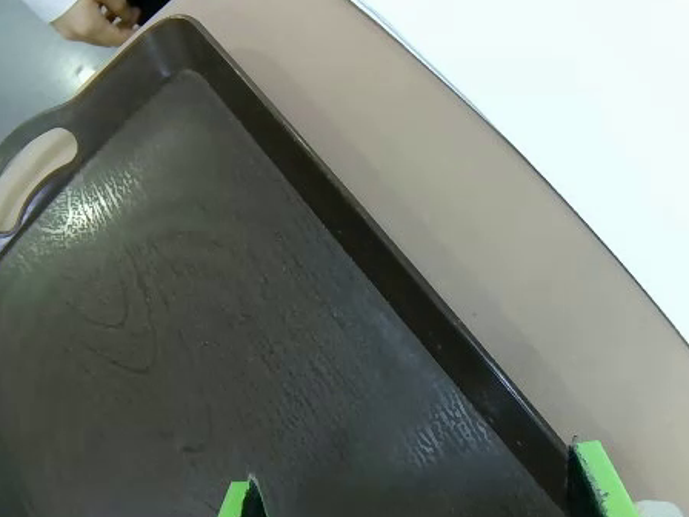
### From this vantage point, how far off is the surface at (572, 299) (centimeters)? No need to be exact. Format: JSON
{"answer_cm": 23}

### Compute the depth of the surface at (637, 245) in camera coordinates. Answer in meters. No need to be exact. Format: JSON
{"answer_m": 0.23}

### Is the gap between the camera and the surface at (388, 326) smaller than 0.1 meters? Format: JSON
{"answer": false}

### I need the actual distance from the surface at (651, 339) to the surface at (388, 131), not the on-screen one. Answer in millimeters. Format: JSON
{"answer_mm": 158}

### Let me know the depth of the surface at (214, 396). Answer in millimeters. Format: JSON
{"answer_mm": 258}

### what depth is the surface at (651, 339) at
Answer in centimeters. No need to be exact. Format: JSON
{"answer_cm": 22}

